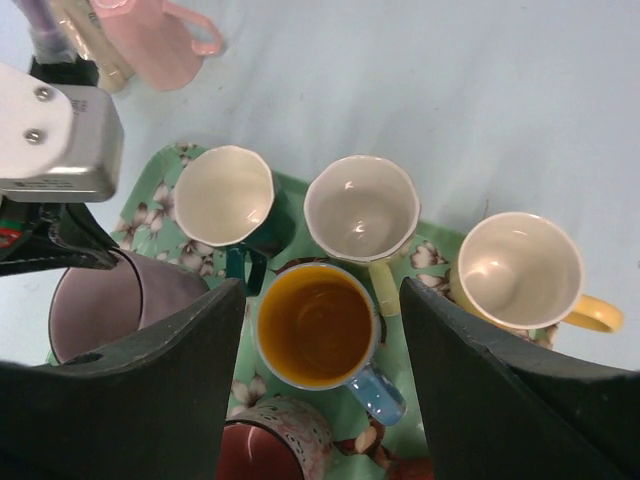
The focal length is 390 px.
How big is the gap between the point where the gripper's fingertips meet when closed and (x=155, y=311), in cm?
16.3

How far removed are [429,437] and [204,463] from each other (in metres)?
0.062

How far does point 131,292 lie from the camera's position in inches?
12.69

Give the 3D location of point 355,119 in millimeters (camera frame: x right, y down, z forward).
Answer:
(34, -136, 432)

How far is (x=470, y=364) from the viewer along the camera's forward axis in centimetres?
8.0

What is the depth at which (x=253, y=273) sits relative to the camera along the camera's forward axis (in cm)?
33.6

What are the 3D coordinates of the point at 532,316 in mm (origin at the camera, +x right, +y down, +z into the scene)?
(153, 54, 284)

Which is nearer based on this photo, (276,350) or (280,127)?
(276,350)

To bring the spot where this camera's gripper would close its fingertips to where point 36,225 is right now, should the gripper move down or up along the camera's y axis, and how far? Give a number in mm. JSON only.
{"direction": "up", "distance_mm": 25}

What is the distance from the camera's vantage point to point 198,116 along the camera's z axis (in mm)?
469

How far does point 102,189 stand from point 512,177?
362 millimetres

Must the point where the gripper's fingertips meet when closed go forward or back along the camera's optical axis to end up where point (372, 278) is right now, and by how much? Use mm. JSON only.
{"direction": "forward", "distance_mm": 131}

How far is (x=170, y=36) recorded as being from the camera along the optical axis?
422mm

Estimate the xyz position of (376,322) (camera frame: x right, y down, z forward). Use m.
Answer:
(0.035, 0.053, 0.261)

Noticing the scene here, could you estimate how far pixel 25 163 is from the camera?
0.451ft

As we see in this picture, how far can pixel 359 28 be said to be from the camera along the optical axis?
0.462 m

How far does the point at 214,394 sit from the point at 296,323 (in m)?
0.265

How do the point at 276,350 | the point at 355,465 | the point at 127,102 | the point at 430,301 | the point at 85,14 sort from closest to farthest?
1. the point at 430,301
2. the point at 276,350
3. the point at 355,465
4. the point at 85,14
5. the point at 127,102

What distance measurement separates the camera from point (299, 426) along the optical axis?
28.2 centimetres

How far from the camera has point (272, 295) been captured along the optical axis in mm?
282

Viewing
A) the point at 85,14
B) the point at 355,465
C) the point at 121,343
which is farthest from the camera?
the point at 85,14

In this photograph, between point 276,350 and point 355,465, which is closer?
point 276,350

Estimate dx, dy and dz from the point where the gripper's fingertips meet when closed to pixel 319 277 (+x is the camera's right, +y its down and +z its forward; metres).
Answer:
(-0.003, 0.010, 0.156)

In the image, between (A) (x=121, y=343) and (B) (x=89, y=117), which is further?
(B) (x=89, y=117)

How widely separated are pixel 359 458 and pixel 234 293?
27.9cm

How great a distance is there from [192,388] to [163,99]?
1.572ft

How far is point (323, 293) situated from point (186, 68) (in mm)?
320
